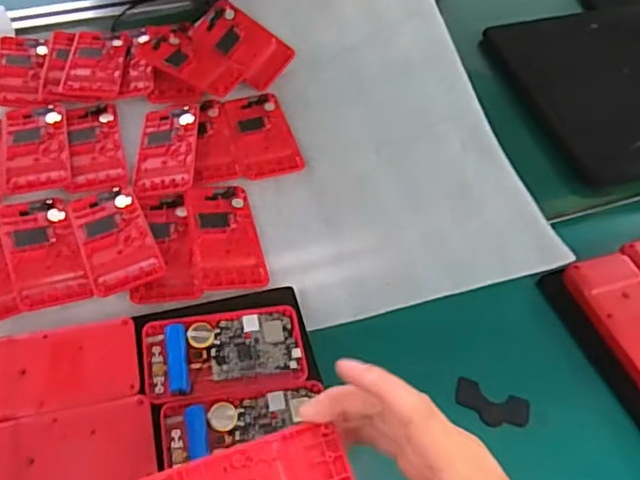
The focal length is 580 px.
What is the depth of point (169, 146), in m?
0.58
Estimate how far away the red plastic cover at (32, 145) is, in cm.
57.8
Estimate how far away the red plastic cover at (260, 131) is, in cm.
61.4
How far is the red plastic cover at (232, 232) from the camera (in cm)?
52.5
